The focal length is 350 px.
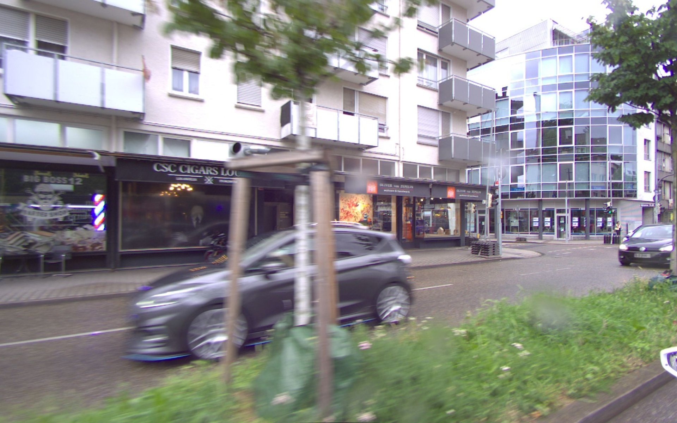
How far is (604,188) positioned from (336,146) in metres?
27.2

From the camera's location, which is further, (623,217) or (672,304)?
(623,217)

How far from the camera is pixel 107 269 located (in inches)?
410

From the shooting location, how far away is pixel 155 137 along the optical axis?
37.0ft

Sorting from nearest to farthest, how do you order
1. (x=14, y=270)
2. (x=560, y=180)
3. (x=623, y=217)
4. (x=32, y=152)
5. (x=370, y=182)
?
(x=32, y=152), (x=14, y=270), (x=370, y=182), (x=623, y=217), (x=560, y=180)

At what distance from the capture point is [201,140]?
12088 millimetres

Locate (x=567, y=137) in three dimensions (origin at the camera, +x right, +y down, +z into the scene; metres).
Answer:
(22.42, -7.29, 34.41)

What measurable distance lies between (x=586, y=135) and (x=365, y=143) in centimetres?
2510

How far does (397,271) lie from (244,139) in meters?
9.54

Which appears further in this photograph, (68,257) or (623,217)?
(623,217)

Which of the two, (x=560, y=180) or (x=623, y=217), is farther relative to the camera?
(x=560, y=180)

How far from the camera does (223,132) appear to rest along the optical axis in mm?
12429

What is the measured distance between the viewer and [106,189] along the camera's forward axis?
1060 centimetres

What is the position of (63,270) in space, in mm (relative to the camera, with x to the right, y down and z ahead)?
(-7990, 1561, 9994)

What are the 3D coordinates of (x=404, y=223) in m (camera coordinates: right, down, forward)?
(3.27, 0.45, 17.95)

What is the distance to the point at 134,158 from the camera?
8.98 metres

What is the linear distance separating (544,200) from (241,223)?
35.0m

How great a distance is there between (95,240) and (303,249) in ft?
35.5

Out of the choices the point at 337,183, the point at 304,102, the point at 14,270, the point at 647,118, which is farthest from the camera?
the point at 337,183

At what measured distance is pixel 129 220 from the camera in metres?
10.9

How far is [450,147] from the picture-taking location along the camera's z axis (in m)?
18.9

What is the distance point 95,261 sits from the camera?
10686mm

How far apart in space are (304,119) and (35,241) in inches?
438
